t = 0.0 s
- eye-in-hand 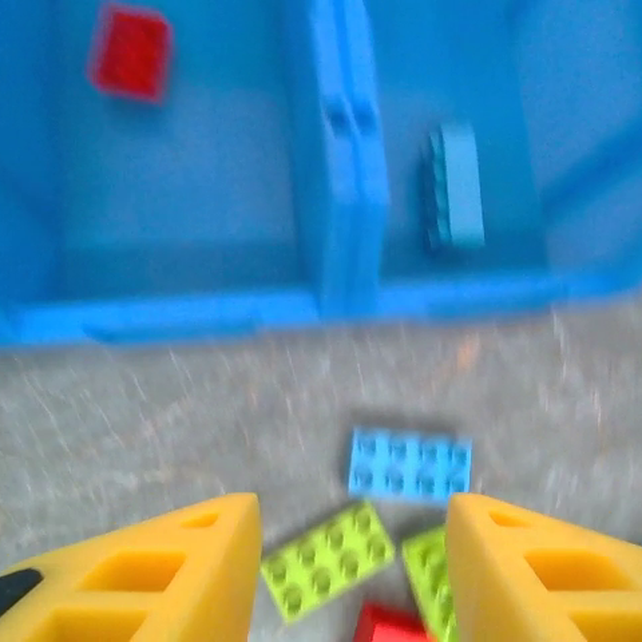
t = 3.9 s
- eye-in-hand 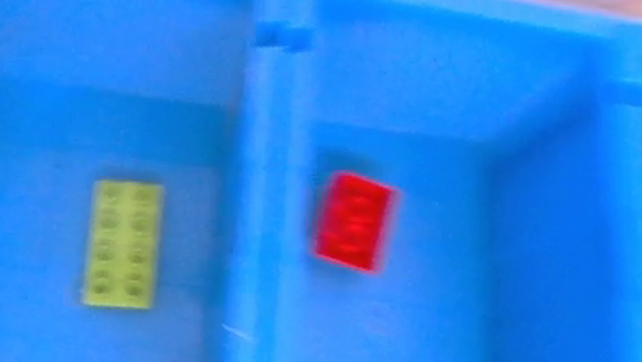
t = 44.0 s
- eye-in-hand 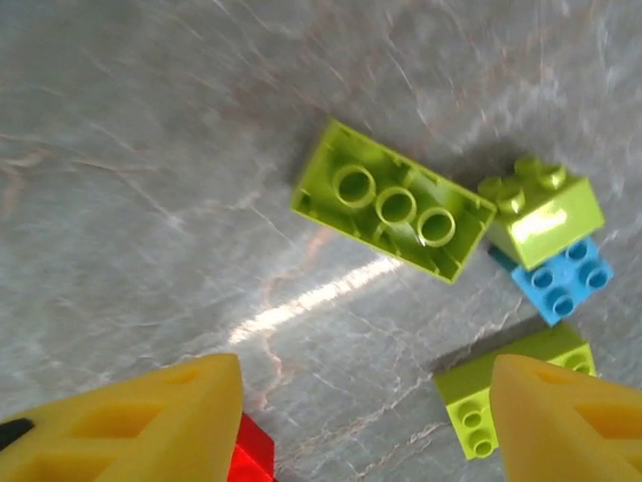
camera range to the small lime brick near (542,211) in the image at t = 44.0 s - 14.6 centimeters
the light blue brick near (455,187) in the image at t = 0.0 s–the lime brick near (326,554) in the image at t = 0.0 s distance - 20.3 centimeters
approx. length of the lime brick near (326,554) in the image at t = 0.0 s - 6.5 centimeters
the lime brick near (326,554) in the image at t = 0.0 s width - 3.4 centimeters
